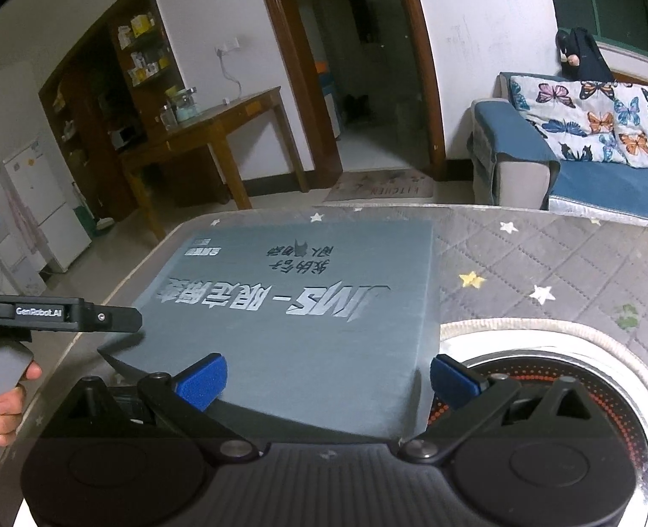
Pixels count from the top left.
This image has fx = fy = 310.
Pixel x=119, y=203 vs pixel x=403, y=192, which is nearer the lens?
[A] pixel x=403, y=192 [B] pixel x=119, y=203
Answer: [A]
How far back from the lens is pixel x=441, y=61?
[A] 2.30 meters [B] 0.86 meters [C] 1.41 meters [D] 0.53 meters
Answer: [C]
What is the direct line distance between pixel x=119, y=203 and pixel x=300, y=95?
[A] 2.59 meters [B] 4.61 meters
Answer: [A]
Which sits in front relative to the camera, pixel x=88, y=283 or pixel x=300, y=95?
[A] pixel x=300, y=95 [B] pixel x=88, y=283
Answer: [A]
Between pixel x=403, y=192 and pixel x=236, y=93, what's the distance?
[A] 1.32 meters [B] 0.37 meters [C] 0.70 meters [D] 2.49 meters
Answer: [A]
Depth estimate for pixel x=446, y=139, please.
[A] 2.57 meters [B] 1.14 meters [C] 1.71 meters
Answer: [C]
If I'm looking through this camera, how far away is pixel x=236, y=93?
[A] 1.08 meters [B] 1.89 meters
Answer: [B]
